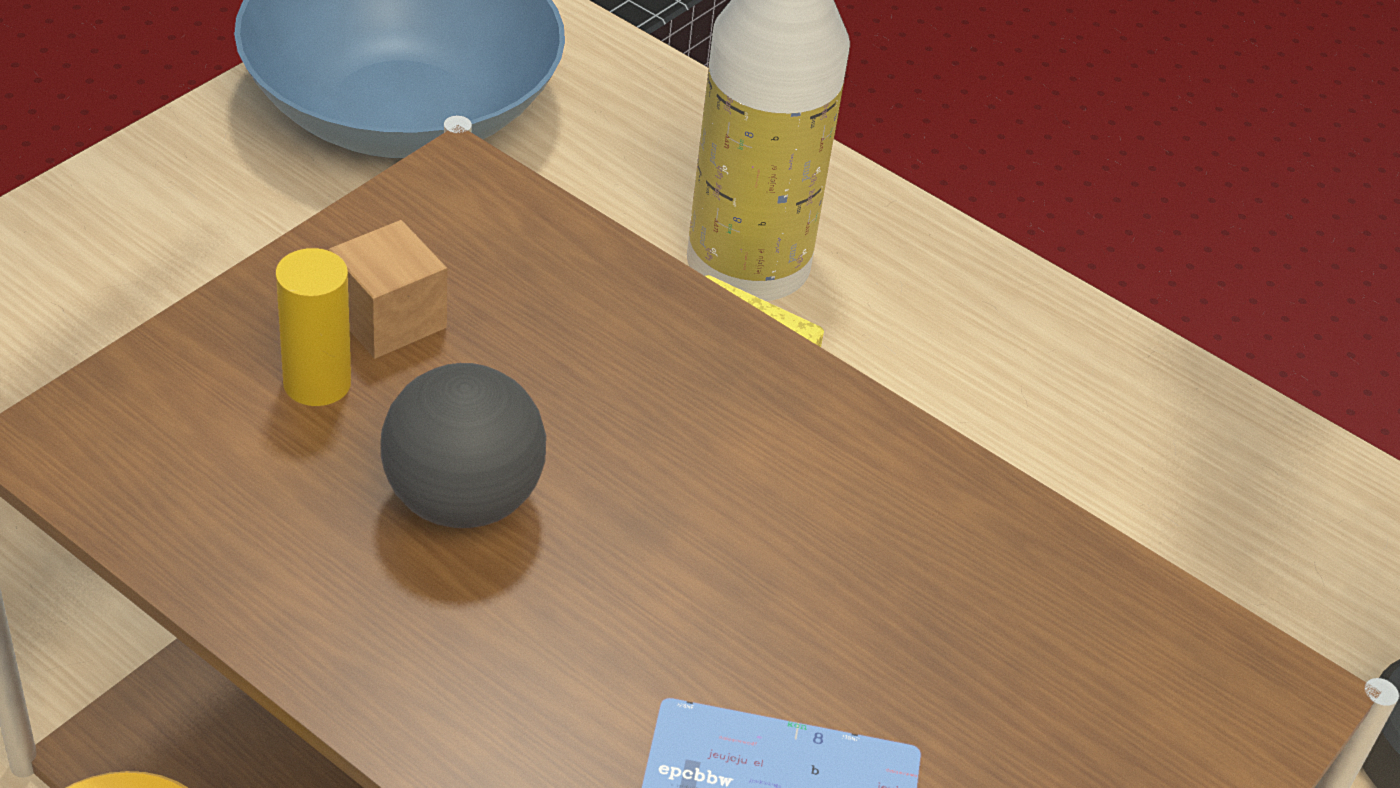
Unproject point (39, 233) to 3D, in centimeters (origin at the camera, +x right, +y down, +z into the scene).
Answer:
(-34.6, -8.4, 111.3)

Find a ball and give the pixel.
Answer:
[463,445]

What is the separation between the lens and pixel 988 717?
70.5cm

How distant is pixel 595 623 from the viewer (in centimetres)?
71.7

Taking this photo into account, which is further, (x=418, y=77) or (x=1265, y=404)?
(x=418, y=77)

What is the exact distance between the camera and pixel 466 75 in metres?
1.23

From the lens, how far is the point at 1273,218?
2.58 meters

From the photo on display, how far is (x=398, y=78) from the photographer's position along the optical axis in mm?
1226

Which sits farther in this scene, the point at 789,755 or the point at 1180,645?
the point at 1180,645

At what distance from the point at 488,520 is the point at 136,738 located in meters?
0.26

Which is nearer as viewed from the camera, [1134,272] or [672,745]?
[672,745]

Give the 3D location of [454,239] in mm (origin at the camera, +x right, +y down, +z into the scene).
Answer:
(-98, -61, 846)

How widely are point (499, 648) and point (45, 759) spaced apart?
275 millimetres

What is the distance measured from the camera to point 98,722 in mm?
894

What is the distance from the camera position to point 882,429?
0.79 metres

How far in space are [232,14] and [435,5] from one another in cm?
150.8

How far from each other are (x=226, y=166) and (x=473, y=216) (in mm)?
354

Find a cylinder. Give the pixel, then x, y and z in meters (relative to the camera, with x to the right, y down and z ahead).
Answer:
[314,326], at (-0.135, -0.024, 0.747)

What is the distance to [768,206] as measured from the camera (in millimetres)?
1080
